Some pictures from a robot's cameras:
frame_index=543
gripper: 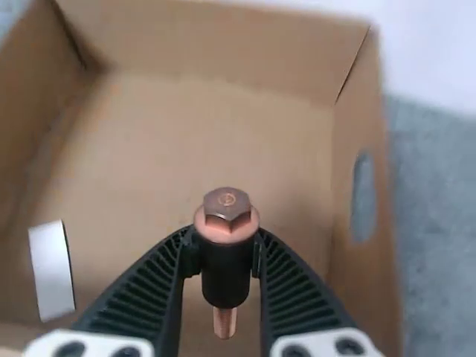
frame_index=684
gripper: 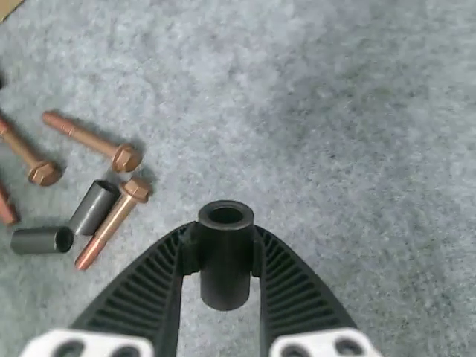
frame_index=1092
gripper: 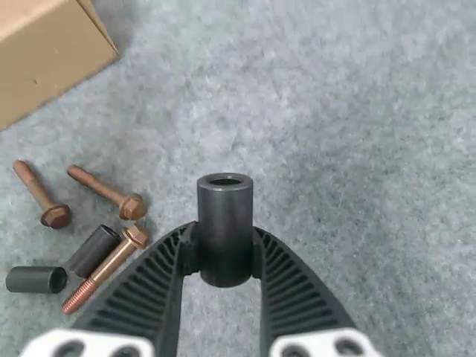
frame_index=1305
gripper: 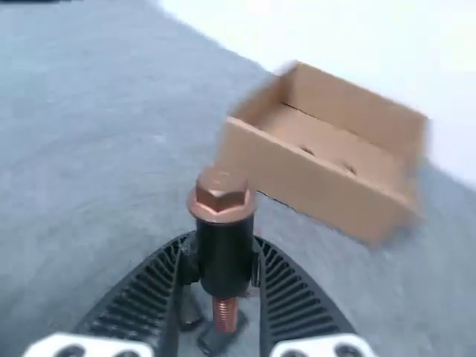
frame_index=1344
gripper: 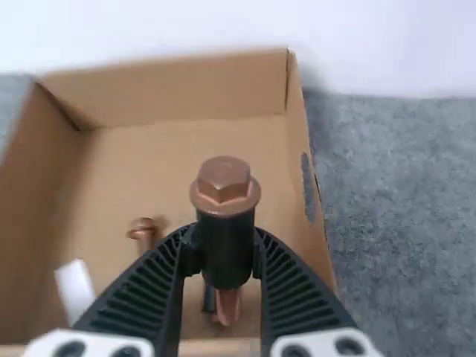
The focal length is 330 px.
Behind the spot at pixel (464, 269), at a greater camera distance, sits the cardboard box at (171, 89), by 4.2 cm.
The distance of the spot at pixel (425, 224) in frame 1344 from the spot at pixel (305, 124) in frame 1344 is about 11.5 cm.
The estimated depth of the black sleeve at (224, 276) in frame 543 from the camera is 12.1 cm.
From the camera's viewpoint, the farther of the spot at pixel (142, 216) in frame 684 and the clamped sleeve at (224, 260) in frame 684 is the spot at pixel (142, 216) in frame 684.
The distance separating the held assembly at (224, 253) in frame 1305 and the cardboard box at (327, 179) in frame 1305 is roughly 21.3 cm.
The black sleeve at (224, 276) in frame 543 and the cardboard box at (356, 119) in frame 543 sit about 12.6 cm from each other.
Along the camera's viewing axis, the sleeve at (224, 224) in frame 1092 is 10.7 cm out.
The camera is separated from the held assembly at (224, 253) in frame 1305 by 10.9 cm.
